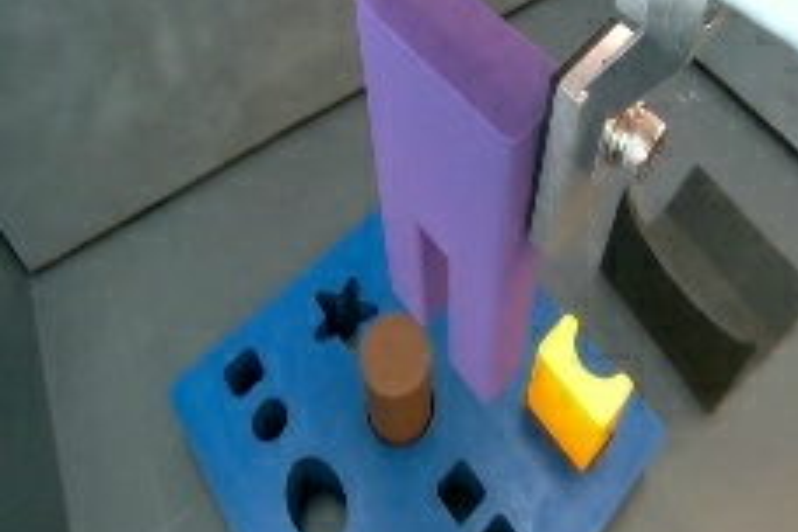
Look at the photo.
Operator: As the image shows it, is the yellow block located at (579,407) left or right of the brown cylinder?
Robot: Right
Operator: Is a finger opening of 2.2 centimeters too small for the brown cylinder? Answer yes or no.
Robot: Yes
